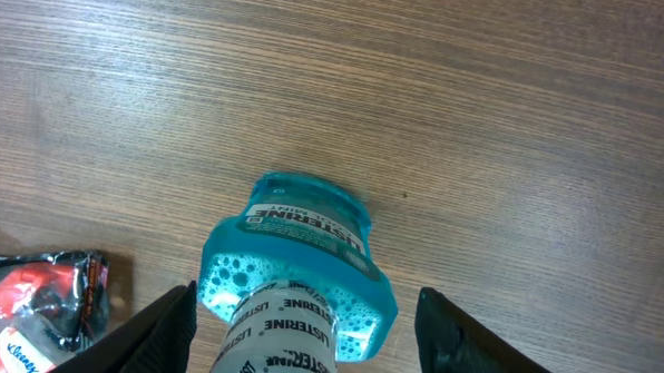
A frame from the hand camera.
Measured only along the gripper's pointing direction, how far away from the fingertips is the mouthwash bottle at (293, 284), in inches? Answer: 0.7
